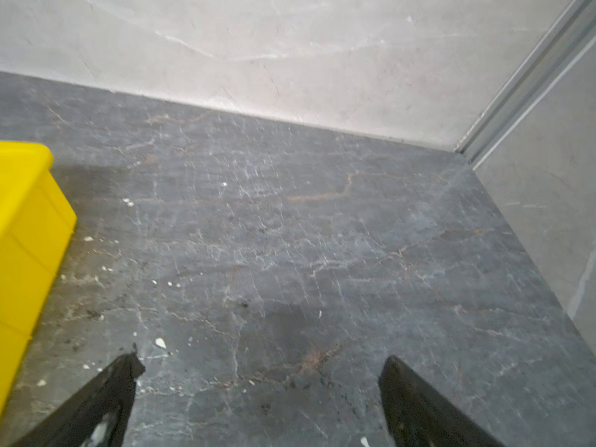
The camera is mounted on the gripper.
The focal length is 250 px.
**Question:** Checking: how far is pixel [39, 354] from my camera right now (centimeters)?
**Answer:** The depth is 15.2 centimeters.

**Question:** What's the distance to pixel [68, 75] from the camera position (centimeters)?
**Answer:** Around 35.1 centimeters.

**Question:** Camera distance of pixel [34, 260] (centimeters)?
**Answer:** I'd estimate 15.5 centimeters.

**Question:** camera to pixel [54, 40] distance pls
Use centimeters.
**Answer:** Its depth is about 32.4 centimeters.

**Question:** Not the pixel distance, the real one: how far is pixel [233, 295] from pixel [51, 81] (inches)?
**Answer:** Close to 17.4 inches.

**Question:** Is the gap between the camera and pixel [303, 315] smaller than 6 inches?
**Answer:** no

